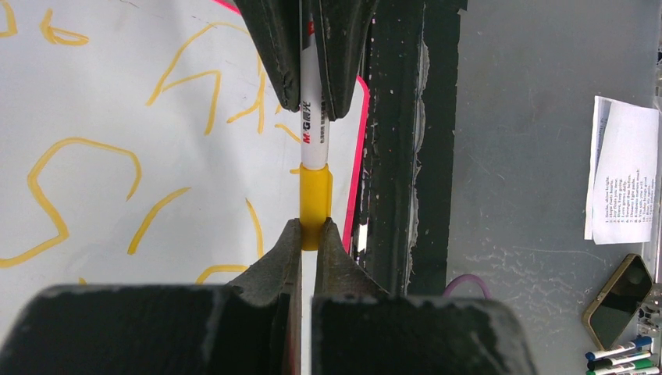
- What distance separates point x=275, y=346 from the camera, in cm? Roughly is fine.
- 6 cm
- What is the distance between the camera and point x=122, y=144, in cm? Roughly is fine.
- 20 cm
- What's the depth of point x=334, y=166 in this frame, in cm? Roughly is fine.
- 26 cm
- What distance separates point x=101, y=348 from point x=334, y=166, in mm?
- 232 mm
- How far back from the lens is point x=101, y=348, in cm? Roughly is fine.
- 3 cm
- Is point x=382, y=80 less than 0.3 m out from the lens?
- No
